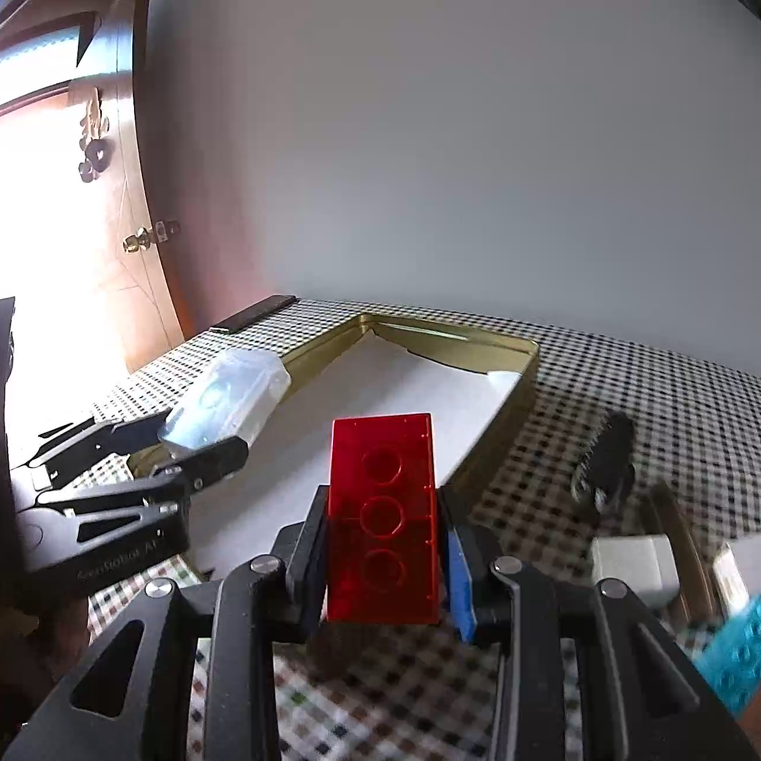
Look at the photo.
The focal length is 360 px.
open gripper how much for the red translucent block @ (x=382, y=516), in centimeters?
Around 3.0 cm, I'd say.

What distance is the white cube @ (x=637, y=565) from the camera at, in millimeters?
Looks like 129 mm.

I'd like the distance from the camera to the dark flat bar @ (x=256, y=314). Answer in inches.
I'd estimate 22.3 in.

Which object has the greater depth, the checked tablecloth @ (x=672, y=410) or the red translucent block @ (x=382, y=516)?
It would be the checked tablecloth.

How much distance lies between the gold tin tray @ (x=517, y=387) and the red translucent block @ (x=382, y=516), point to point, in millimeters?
It's about 160 mm.

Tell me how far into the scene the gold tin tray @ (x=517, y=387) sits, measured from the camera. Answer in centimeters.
Roughly 22.0 cm.

